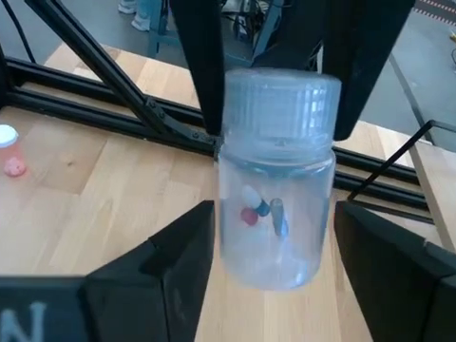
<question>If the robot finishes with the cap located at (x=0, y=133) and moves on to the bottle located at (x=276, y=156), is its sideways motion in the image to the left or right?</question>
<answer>right</answer>
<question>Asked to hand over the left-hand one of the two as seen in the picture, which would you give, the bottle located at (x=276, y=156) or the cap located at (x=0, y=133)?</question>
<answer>the cap</answer>
